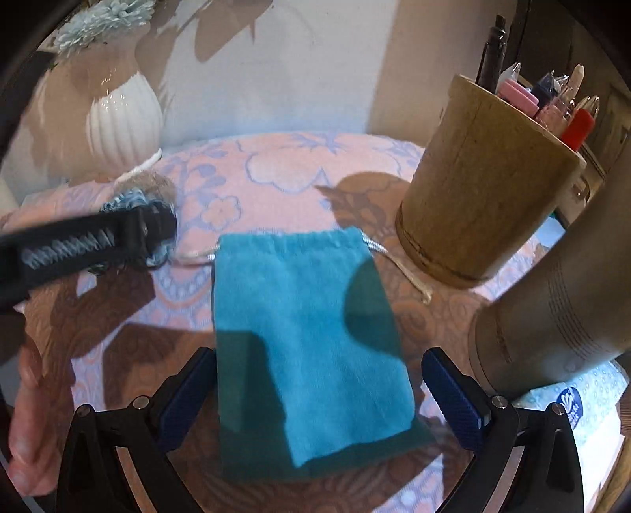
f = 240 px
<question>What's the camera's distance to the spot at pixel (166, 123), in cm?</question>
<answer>20.9 centimeters</answer>
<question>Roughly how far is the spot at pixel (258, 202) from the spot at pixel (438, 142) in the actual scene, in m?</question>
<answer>0.126 meters</answer>
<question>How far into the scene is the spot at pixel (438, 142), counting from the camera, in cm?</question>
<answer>10.5 centimeters</answer>
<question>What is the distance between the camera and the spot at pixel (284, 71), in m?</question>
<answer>0.195 meters</answer>
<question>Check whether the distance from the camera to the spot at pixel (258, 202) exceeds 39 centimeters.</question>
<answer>No</answer>
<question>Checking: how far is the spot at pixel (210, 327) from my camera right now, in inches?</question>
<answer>4.5 inches</answer>
